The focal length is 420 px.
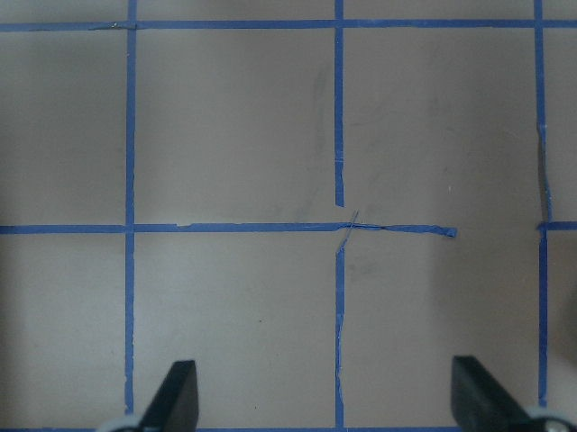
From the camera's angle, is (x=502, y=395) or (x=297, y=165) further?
(x=297, y=165)

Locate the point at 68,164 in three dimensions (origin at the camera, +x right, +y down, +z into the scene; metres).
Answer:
(-0.256, -0.062, 0.485)

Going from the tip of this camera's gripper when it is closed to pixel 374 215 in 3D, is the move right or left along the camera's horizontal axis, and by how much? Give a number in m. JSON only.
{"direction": "right", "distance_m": 0.086}

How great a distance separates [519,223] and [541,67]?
0.608ft

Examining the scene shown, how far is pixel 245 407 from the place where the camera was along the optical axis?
19.07 inches

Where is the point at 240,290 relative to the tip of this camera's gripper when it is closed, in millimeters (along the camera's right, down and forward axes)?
(-69, 27, 325)

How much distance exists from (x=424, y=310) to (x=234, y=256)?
228mm

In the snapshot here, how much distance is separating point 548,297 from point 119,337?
50.1 centimetres

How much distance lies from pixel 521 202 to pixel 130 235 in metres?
0.46

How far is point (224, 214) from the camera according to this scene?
19.12 inches

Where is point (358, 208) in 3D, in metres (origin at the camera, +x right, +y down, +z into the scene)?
(0.080, -0.011, 0.486)

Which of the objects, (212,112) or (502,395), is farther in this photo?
(212,112)

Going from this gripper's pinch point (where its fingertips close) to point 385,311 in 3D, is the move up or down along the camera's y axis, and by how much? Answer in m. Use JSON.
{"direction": "down", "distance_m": 0.052}

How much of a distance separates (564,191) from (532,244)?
0.07 m

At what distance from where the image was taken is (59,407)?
48.4 cm

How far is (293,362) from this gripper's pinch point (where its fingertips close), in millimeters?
343

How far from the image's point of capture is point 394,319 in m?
0.48

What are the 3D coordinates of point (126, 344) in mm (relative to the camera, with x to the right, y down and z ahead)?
(-189, 147, 485)

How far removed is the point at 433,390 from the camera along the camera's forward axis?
0.48m

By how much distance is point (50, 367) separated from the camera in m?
0.48

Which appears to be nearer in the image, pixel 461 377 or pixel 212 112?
pixel 461 377

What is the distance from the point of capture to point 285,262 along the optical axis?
19.12 inches

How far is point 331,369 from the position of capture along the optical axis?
48.5cm

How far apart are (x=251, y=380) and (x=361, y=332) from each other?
0.452 feet

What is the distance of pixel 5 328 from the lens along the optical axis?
0.48m
